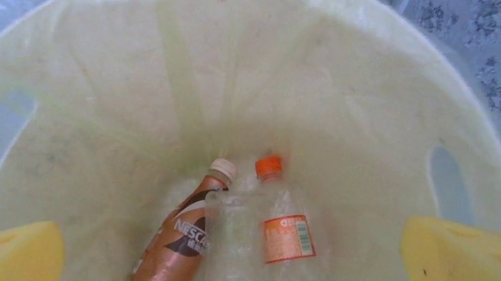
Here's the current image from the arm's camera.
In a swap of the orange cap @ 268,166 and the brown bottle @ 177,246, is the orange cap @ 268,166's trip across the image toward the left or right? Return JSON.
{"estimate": "left"}
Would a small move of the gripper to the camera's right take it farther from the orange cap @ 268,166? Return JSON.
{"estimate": "no"}
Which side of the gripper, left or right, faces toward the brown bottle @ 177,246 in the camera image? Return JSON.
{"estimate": "left"}
